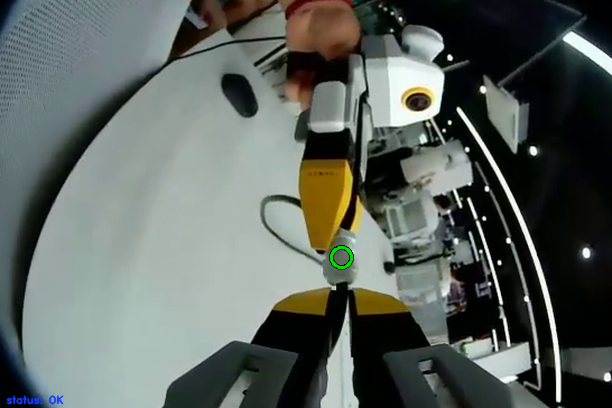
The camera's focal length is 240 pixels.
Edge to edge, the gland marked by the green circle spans 1.6cm.
